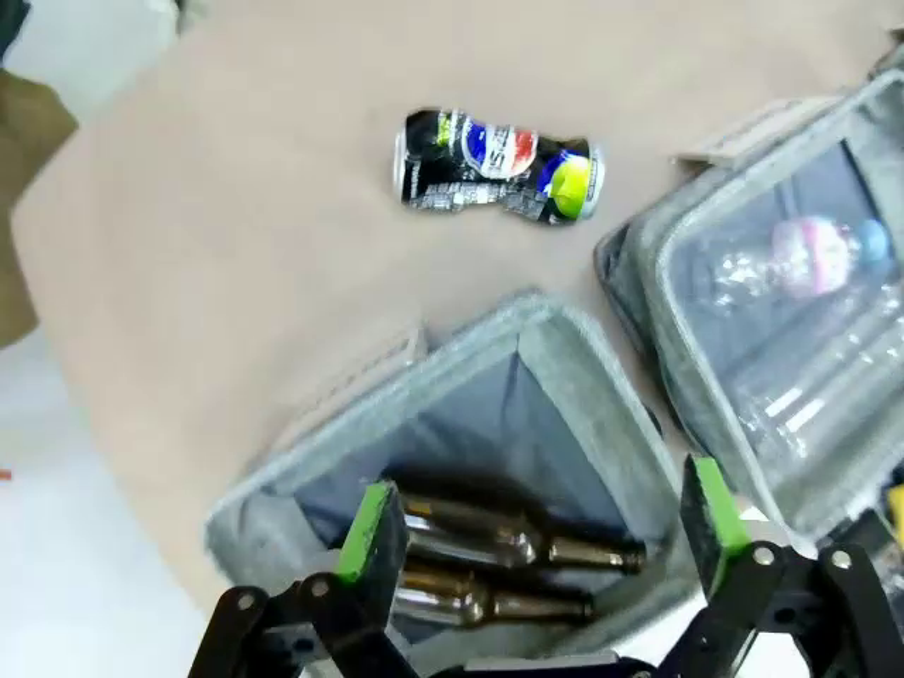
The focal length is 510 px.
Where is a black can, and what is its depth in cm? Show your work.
Position in the image: (497, 165)
Edges: (395, 155), (603, 179)
Size in the image = sqrt((603 - 395)^2 + (179 - 155)^2) = 209 px
Actual size: about 12.9 cm
Distance from the camera = focal length * actual size / size in the image = 510 * 12.9 / 209 = 31.5 cm
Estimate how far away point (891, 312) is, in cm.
31.3
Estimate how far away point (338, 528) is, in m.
0.373
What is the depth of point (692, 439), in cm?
34.2
